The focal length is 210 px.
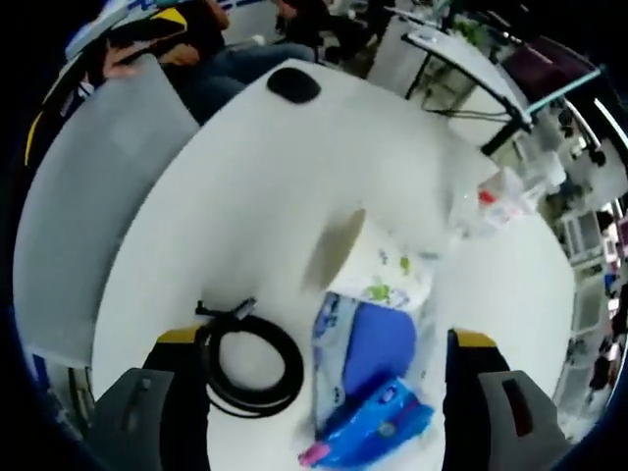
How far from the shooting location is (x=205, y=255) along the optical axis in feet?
0.624

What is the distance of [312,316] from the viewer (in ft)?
0.630

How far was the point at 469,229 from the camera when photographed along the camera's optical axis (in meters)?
0.223

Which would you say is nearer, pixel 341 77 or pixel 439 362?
pixel 439 362

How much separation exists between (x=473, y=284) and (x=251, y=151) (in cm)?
34.6

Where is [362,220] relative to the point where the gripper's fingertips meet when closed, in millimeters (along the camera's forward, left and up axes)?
(20, -16, 69)

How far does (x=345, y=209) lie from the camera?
0.753 ft

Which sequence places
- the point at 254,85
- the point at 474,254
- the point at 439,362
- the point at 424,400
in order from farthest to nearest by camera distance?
the point at 254,85
the point at 474,254
the point at 439,362
the point at 424,400

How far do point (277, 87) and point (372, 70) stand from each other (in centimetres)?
160.8

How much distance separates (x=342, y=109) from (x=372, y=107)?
57 millimetres

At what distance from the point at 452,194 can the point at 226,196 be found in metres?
0.311

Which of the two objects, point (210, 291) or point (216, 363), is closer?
point (216, 363)

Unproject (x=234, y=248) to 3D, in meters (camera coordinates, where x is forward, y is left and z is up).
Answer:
(0.198, 0.092, -0.010)

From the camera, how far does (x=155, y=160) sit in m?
0.214

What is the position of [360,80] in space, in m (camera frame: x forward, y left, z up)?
(0.317, -0.071, 0.311)

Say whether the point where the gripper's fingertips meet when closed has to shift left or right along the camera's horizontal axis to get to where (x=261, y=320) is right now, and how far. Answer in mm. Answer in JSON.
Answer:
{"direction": "left", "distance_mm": 69}

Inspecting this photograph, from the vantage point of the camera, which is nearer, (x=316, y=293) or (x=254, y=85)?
(x=316, y=293)

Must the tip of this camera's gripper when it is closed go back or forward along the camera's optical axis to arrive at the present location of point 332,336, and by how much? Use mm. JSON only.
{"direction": "forward", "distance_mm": 57}

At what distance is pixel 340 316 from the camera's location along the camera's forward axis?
0.191 meters

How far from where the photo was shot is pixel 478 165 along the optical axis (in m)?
0.309

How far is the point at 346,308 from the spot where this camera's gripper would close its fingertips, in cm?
6.7

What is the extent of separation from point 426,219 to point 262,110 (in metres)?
0.278

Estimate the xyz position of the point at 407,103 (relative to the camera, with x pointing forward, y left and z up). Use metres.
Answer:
(0.319, -0.163, 0.266)

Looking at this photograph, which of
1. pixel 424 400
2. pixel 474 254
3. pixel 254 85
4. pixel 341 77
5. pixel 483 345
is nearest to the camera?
pixel 483 345

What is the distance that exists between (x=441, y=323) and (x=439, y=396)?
0.354 ft

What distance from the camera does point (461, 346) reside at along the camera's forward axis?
2.90 inches

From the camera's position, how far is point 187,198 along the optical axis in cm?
20.3
